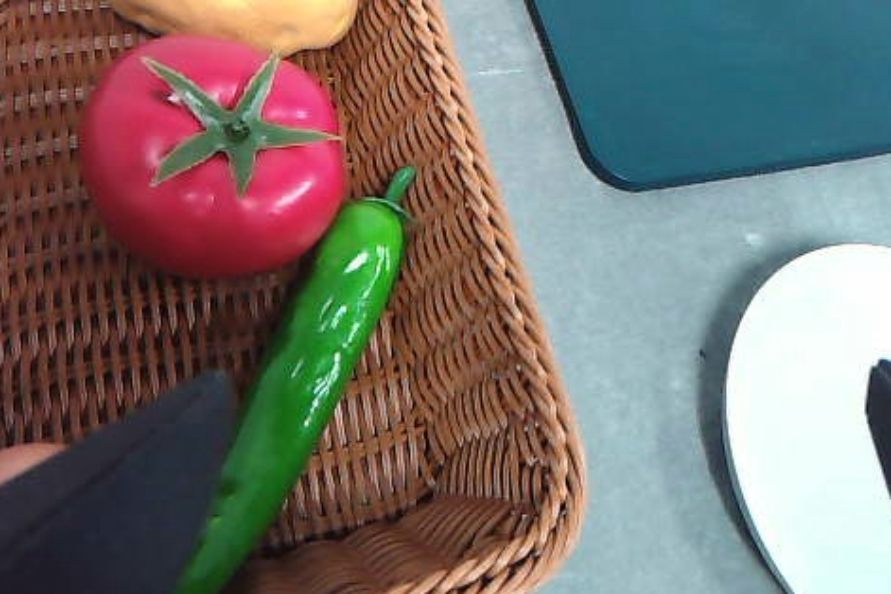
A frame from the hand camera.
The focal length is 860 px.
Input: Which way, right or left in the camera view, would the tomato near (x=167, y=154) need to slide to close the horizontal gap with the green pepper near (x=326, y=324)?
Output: Right
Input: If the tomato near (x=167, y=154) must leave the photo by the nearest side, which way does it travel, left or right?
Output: Left
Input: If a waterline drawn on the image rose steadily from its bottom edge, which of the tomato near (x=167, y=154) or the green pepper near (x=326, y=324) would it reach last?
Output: The tomato
